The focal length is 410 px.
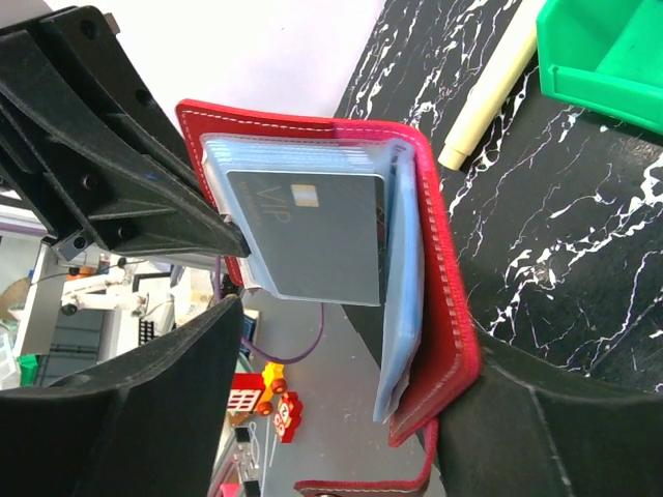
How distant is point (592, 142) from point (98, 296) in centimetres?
144.8

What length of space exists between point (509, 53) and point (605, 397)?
0.41 m

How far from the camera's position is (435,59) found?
52.4cm

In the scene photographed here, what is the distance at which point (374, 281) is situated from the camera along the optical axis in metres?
0.17

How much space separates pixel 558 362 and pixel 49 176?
0.36 m

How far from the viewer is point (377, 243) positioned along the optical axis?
0.15 metres

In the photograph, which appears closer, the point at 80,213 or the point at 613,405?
the point at 613,405

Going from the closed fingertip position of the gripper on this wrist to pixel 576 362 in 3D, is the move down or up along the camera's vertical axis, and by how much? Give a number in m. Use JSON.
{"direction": "down", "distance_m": 0.064}

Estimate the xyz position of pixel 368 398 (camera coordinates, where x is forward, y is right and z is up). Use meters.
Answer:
(0.505, 0.045, -0.181)

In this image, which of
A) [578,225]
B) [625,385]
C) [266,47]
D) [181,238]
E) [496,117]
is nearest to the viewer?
[181,238]

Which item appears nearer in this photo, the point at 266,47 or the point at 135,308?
the point at 266,47

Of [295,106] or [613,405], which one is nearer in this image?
[613,405]

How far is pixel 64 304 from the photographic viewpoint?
130.8cm

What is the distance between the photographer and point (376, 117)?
0.62 meters

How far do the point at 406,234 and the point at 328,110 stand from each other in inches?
28.50

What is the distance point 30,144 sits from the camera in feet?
0.54

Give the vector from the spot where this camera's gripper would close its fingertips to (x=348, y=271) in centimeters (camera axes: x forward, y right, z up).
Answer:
(1.7, 0.8, 1.2)

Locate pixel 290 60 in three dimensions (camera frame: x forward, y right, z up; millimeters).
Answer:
(719, -74, 342)

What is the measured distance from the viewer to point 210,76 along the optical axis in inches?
27.32

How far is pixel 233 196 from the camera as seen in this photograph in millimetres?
147

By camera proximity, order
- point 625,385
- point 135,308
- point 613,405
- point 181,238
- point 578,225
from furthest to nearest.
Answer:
point 135,308 > point 578,225 > point 625,385 > point 181,238 > point 613,405

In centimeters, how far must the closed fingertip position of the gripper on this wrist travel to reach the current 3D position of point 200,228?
6.9

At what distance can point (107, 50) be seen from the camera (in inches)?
6.84

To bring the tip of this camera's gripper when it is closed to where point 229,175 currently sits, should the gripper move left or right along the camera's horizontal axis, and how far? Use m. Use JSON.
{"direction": "left", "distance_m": 0.033}

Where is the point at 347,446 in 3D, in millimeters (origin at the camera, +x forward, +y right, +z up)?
(521, 20, -250)

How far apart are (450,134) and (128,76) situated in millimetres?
335

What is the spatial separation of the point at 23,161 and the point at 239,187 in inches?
4.06
